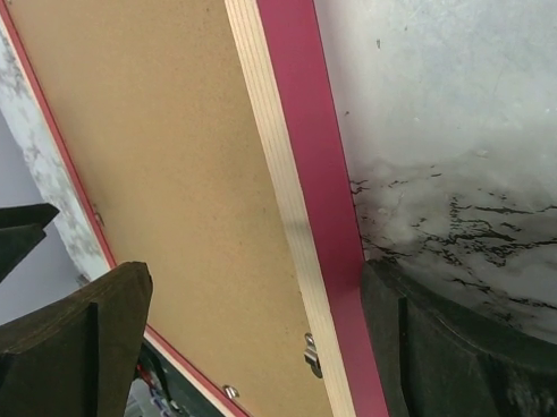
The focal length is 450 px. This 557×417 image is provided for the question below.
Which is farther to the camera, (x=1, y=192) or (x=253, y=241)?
(x=1, y=192)

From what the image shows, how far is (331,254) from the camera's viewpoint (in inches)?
5.69

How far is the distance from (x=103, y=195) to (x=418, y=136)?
31.8 cm

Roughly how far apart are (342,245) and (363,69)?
5.5 centimetres

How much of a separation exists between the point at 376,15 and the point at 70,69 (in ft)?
0.87

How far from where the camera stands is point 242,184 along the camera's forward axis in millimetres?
191

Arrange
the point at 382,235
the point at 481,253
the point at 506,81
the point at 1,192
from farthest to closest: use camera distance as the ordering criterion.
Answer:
1. the point at 1,192
2. the point at 382,235
3. the point at 481,253
4. the point at 506,81

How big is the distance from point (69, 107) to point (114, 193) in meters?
0.08

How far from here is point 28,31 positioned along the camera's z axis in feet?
1.15

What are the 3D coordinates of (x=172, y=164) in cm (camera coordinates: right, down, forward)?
(-5.7, -2.4, 24.1)

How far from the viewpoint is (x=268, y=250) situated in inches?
7.72

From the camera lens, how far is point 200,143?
20.6 cm

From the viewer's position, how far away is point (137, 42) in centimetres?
21.5

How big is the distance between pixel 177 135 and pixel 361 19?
5.11 inches

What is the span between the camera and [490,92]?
9.7cm

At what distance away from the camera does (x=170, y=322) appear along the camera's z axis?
0.37 m

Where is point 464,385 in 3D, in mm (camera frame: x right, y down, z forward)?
(31, 29, 73)

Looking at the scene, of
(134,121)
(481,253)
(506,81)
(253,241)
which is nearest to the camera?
(506,81)

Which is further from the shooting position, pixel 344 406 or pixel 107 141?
pixel 107 141

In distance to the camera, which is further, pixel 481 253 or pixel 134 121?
pixel 134 121

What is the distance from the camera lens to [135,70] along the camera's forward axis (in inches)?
9.08

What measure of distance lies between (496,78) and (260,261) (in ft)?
0.44

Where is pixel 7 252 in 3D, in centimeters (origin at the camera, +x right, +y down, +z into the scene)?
(-20.5, 3.3, 33.1)
